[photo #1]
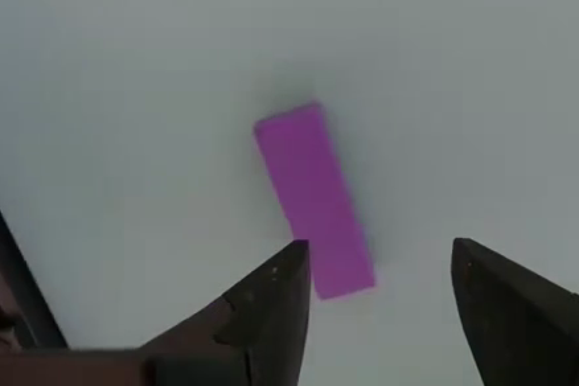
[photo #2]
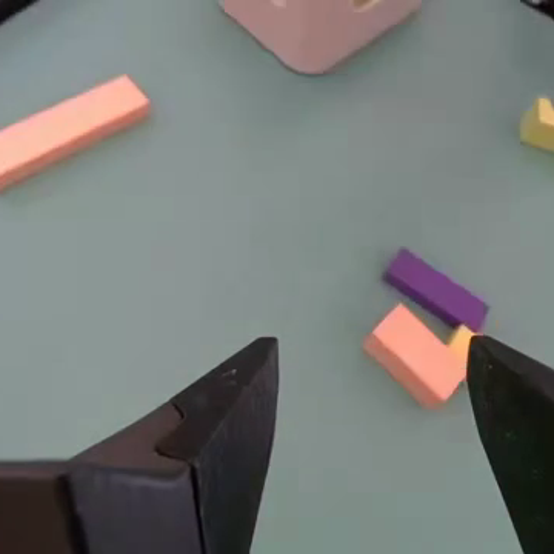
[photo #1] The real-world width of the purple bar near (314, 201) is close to 0.025 m.
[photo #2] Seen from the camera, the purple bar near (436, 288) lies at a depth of 0.349 m.
